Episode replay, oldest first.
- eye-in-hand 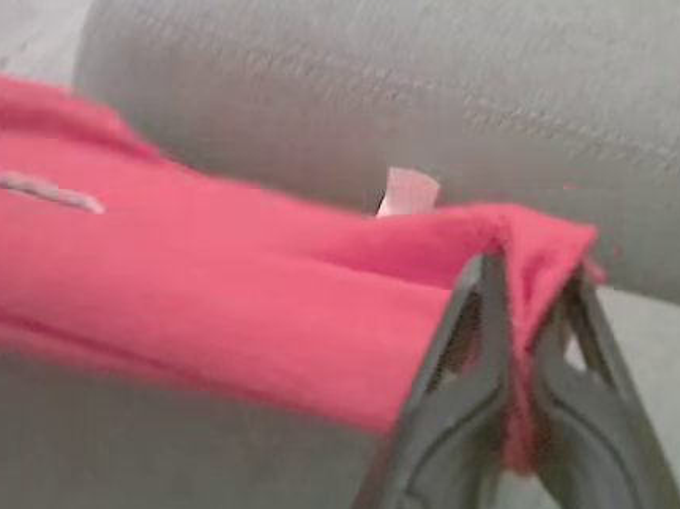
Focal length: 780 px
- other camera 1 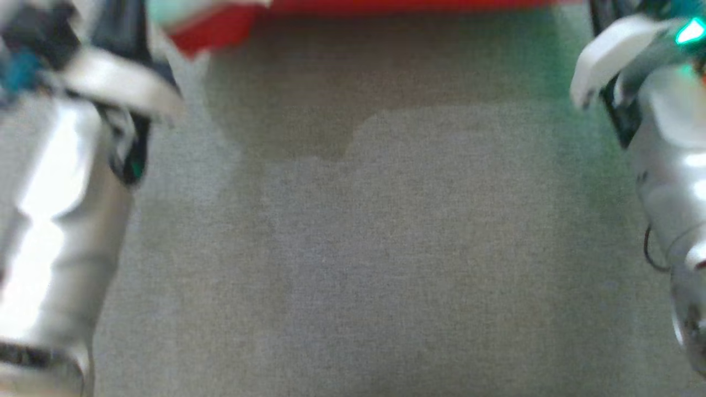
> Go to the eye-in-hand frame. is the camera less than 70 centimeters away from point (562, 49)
yes
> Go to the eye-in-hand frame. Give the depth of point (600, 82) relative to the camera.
36.5 centimeters
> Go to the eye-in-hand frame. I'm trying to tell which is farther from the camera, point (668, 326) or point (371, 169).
point (371, 169)
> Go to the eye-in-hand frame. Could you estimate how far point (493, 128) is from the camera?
37.1 centimeters
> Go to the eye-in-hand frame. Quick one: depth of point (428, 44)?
38.4 centimeters
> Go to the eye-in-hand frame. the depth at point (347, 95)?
38.9 centimeters
